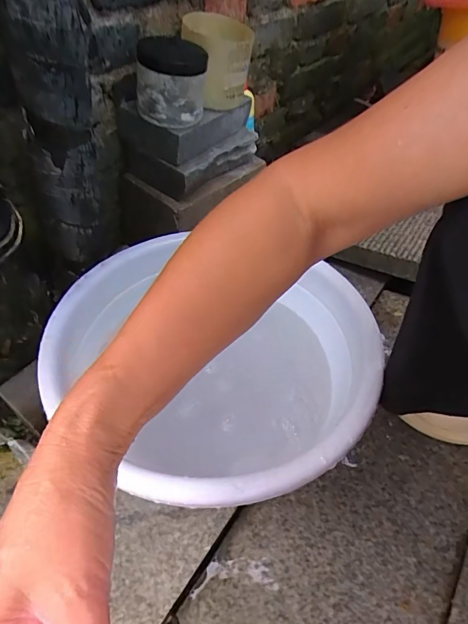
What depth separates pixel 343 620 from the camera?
437 mm

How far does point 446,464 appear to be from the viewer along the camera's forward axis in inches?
21.87

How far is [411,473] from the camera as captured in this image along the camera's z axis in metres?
0.54

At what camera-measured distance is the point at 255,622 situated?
1.414 feet

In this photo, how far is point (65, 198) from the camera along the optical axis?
492mm

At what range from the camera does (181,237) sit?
0.60 meters

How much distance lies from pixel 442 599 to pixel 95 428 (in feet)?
1.57

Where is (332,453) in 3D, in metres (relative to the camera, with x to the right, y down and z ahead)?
(0.090, 0.130, 0.373)

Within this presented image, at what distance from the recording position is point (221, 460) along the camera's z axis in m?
0.47

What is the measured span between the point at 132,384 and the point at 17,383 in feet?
1.25

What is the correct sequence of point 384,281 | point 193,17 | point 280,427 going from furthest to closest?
point 384,281
point 193,17
point 280,427

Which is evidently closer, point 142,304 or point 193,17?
point 142,304

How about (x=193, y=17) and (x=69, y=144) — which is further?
(x=193, y=17)

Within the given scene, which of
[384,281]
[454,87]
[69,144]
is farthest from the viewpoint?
[384,281]

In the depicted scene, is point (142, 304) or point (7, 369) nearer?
point (142, 304)

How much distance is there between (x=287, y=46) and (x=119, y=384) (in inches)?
34.78

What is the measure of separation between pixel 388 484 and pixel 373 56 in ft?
3.82

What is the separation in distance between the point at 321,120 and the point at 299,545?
1.04 m

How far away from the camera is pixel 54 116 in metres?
0.43

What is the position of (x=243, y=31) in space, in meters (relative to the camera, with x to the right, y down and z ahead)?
(0.015, -0.439, 0.639)

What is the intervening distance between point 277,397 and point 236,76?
45.4 cm

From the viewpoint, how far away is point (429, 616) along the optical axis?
0.45m

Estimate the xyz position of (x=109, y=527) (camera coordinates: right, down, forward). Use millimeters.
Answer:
(-56, 97, 183)
